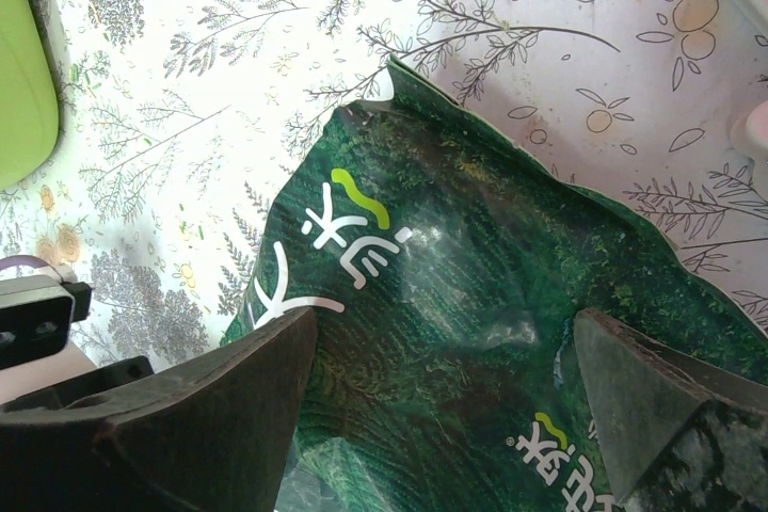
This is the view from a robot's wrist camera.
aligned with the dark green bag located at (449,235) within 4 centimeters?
Yes

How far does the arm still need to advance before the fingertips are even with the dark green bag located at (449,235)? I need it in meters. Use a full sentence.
In the pointing direction, the distance still to close between the jaws and the dark green bag located at (449,235) is 0.015 meters.

